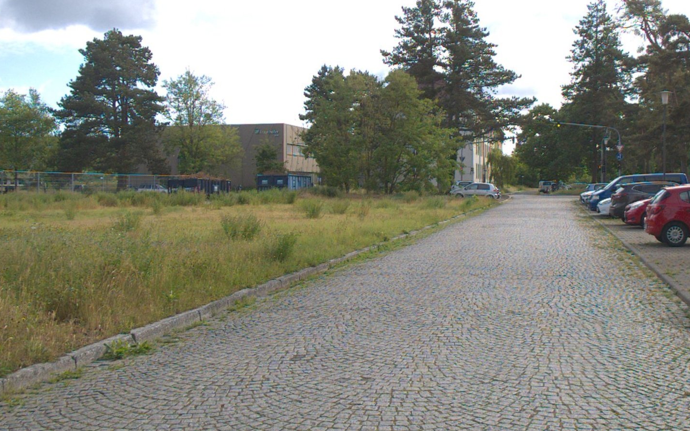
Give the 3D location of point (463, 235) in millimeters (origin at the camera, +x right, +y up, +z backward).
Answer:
(3448, -566, -22649)

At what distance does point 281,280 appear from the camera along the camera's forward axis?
12.5 meters

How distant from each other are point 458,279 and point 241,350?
5.53 meters

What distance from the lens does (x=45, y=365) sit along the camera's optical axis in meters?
6.81

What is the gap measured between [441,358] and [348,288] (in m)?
4.79

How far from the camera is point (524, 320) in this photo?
878 cm

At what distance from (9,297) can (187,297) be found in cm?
220

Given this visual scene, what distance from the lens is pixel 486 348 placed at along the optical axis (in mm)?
7426

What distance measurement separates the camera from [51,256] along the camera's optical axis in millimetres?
11339

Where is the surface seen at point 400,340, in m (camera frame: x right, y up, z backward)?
(0.55, -1.18, -7.75)

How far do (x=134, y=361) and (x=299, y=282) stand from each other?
19.2 feet

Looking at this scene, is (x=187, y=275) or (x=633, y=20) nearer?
(x=187, y=275)

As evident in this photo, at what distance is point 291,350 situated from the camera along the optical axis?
7461 mm

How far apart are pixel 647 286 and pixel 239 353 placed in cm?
729

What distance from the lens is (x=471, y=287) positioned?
11.3 meters

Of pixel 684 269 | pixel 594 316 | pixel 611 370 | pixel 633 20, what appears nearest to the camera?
pixel 611 370

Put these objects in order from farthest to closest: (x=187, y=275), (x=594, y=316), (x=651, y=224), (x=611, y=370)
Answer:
(x=651, y=224) > (x=187, y=275) > (x=594, y=316) > (x=611, y=370)

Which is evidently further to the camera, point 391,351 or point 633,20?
point 633,20

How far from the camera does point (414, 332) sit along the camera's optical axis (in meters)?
8.23

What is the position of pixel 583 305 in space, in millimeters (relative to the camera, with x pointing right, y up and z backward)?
(2999, -1077, -9723)

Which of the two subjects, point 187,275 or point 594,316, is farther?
point 187,275

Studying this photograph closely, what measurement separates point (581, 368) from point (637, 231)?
19793mm

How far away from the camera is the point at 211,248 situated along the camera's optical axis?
45.4ft
